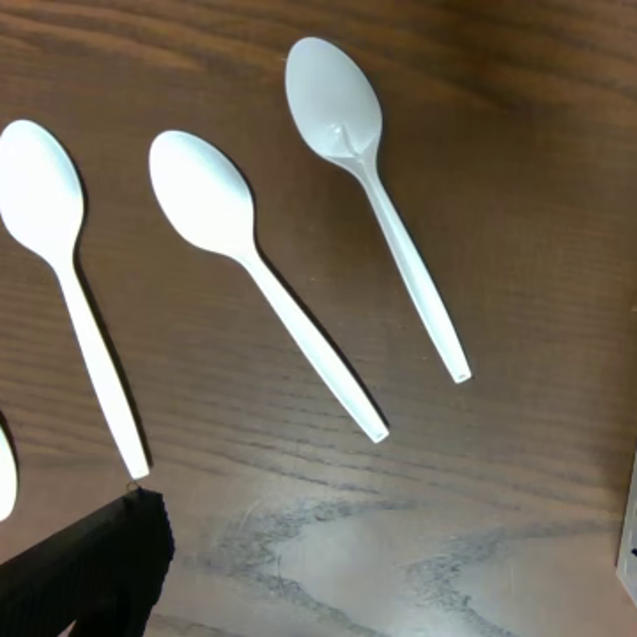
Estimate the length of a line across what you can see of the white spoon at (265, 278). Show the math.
Physical size ≈ 16.8 cm
Edge pixels: (159, 137), (384, 437)
Apparent size = √((384 - 159)² + (437 - 137)²) = 375 px
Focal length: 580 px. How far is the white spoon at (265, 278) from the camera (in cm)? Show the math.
Depth = focal length · physical size / apparent size = 580 · 16.8 / 375 = 26.0 cm
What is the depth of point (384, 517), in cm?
26.3
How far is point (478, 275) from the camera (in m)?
0.260
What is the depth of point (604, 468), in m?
0.264
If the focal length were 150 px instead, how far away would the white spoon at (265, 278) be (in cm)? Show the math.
Depth = focal length · physical size / apparent size = 150 · 16.8 / 375 = 6.7 cm
